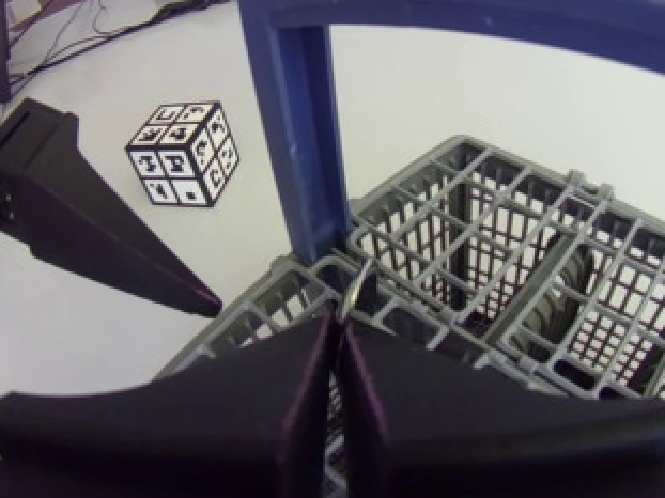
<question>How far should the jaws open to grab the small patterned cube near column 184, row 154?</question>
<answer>Approx. 8.1 centimetres.</answer>
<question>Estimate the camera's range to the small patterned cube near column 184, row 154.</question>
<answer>Approx. 33.8 centimetres.</answer>
